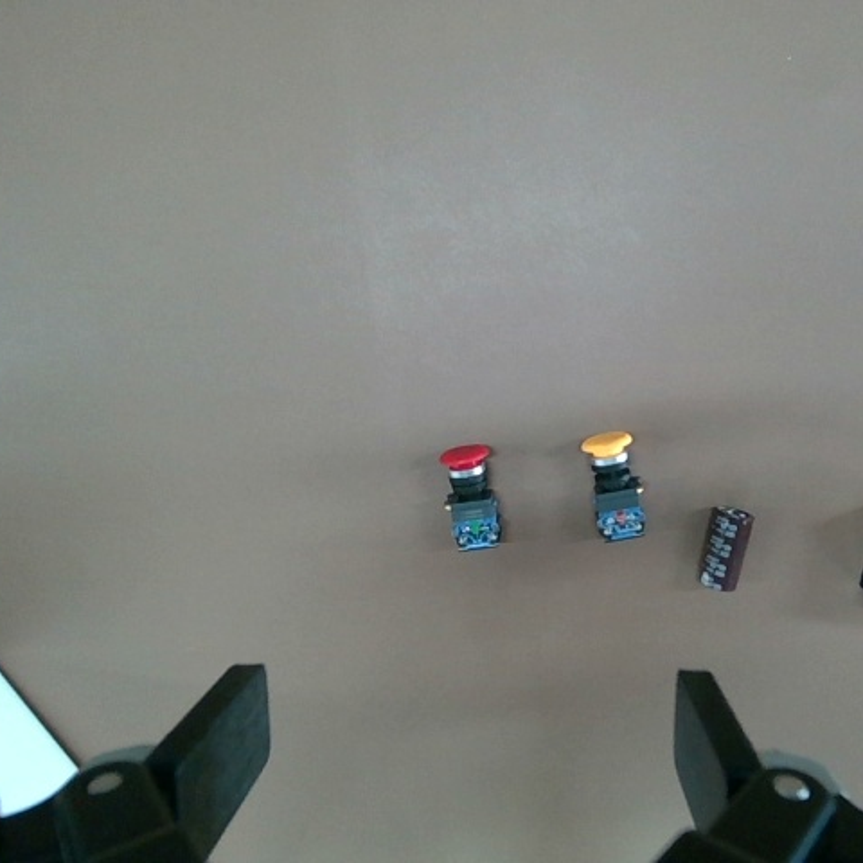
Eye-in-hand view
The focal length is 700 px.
Q: Which way is the yellow button seen at [604, 444] from the fingertips, left or right, and how far? No need to be exact.
A: Probably 75 millimeters to the right.
Q: Given the gripper's current pointing direction, how far ahead of the fingertips is the yellow button seen at [604, 444]? No need to be exact.
A: Approx. 360 millimeters.
Q: how much further does the gripper need to advance to be level with the red-capped button seen at [466, 457]
No need to be exact.
A: That'd be 367 millimeters.
Q: vertical distance from gripper axis to the yellow button seen at [604, 444] (tool frame)? No need to be exact.
A: Estimate: 10 millimeters up.
Q: Would the gripper have to move left or right to meet the red-capped button seen at [466, 457]?
A: Easy: left.
